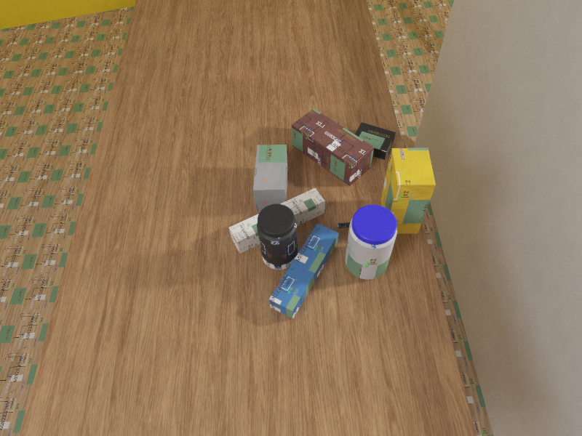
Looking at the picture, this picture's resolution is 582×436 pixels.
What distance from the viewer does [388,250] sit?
0.795 meters

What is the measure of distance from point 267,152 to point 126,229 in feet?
1.101

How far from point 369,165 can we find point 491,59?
0.661 m

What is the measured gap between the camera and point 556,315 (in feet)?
3.606

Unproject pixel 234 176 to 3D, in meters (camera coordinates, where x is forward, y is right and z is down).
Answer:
(1.028, -0.127, -0.093)

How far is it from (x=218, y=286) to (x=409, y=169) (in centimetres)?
41.7

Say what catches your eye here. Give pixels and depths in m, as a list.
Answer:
- box (304, 271): 0.846 m
- jar (277, 236): 0.790 m

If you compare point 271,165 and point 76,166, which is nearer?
point 271,165

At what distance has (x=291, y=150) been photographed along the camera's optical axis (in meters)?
1.068

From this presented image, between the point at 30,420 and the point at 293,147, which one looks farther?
the point at 293,147

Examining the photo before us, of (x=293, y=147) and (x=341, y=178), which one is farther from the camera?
(x=293, y=147)

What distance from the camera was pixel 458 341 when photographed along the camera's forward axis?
66.28 inches

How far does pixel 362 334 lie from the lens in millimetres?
812

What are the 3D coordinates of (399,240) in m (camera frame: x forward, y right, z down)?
(0.919, 0.218, 0.046)

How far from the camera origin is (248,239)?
2.922 feet

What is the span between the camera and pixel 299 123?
1.020 meters

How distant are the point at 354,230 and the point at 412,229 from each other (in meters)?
0.195

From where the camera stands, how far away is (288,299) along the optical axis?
32.11 inches
